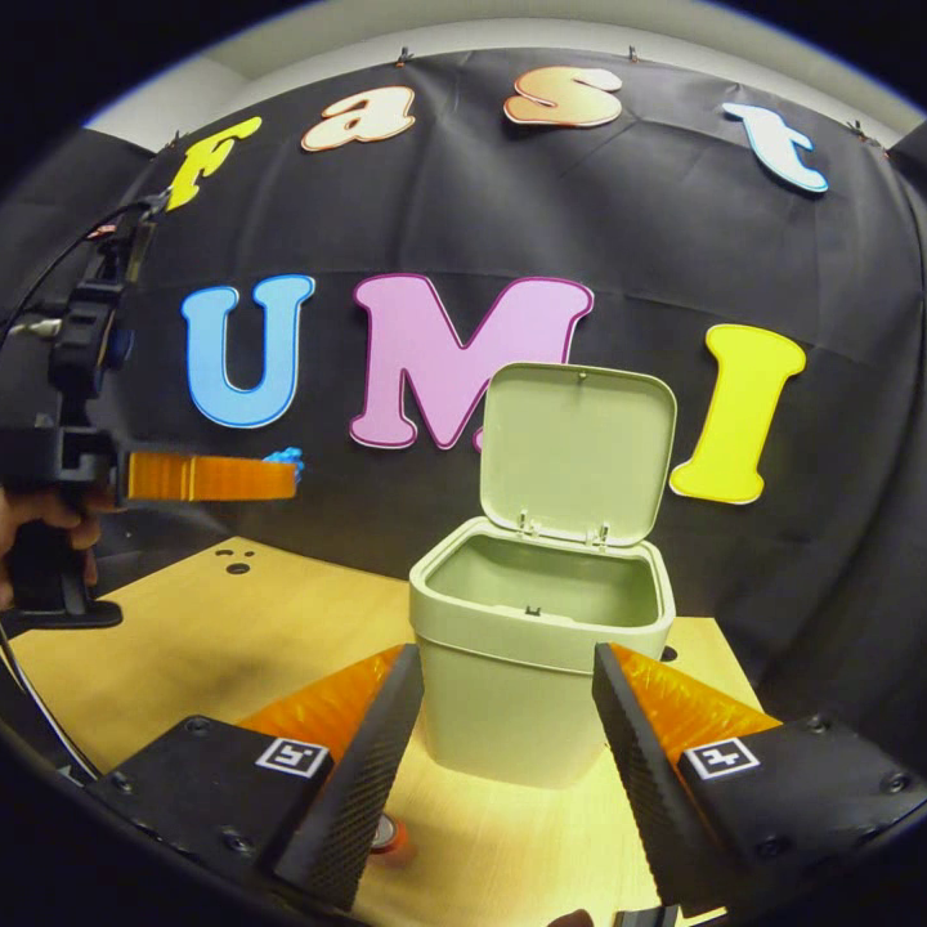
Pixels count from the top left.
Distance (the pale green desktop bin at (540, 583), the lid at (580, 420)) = 0.224 m
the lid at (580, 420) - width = 0.194 m
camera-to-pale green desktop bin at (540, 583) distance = 0.477 m
